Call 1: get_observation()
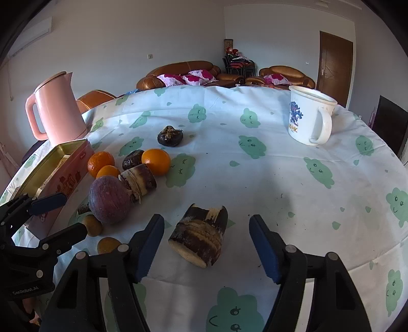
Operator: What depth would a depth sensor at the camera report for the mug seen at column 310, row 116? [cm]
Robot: About 20.9 cm.
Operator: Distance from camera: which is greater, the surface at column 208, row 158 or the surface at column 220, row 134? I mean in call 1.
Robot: The surface at column 220, row 134.
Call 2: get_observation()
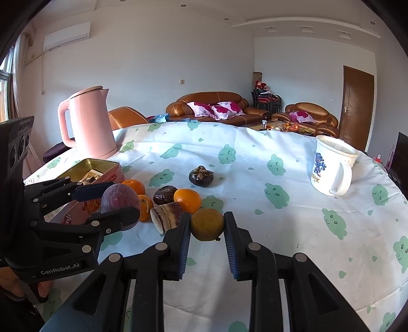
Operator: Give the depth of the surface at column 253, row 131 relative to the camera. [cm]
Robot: About 39.4 cm.
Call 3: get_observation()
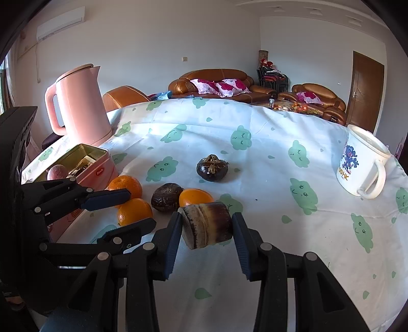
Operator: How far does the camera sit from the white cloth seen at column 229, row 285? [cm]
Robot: About 11.3 cm.
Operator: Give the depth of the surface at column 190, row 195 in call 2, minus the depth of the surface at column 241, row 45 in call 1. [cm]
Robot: -287.3 cm.
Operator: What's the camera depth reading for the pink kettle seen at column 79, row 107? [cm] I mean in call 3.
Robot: About 26.5 cm.
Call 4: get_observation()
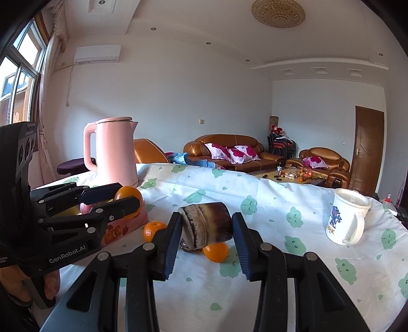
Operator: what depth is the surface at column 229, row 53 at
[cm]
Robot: About 274.8 cm.
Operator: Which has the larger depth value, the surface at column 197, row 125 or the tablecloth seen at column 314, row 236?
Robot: The surface at column 197, row 125.
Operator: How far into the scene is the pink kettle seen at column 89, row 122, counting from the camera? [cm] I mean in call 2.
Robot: About 33.9 cm.
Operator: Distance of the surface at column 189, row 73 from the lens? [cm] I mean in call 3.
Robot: About 234.5 cm.
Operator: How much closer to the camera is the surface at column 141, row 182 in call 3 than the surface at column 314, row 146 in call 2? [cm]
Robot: 10.3 cm.
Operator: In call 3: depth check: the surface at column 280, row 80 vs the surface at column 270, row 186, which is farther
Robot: The surface at column 280, row 80.
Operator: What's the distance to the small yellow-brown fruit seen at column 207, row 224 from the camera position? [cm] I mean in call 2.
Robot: About 10.1 cm.
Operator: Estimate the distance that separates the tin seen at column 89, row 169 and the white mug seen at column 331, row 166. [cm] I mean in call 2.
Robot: About 54.2 cm.
